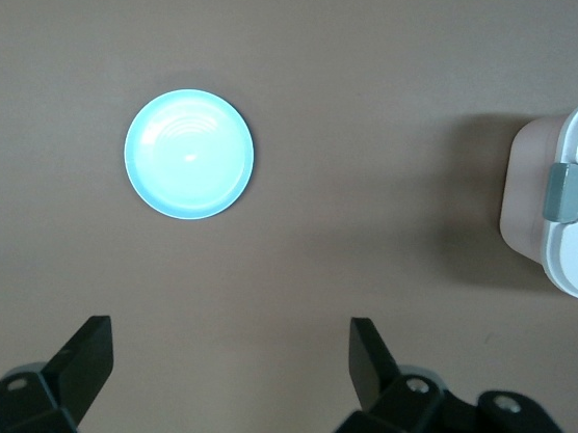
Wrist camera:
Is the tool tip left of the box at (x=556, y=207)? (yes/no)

yes

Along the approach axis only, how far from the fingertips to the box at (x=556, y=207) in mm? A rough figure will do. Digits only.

272

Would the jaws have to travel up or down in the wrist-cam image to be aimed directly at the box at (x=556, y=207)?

up

